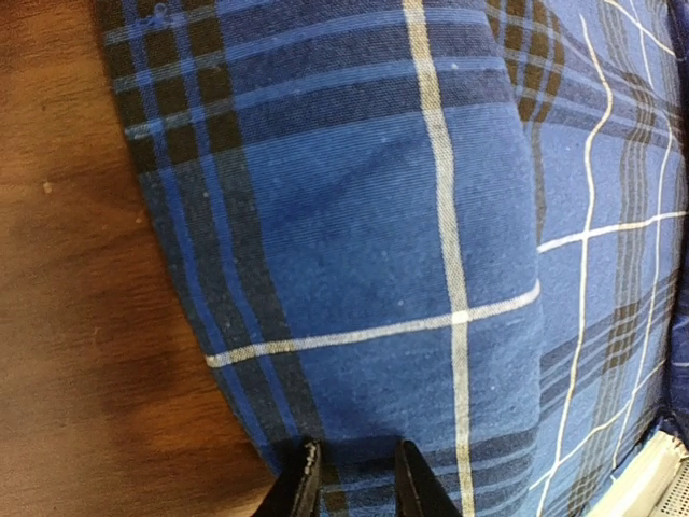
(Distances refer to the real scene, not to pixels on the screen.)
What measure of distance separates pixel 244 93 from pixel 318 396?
70mm

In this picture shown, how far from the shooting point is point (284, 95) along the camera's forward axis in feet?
0.213

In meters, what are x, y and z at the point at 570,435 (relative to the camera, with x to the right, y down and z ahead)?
(0.116, 0.089, 0.156)

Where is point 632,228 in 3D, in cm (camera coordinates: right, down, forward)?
(14.4, -2.1, 14.8)

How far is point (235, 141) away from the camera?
67mm

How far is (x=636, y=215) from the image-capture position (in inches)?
5.87

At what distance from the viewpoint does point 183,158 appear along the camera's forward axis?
0.066 meters

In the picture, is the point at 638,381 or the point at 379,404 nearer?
the point at 379,404

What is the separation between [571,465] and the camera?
0.167m

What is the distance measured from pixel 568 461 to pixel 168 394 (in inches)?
8.17

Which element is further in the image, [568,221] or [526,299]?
[568,221]

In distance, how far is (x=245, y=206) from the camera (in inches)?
2.78

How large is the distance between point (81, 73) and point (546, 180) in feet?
0.445

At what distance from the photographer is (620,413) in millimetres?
187

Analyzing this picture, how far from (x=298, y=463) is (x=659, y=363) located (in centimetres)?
29.9

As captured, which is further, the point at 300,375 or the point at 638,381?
the point at 638,381

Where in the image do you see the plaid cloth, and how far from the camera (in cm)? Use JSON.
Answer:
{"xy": [409, 215], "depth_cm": 7.3}

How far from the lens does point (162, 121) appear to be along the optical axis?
0.209 ft
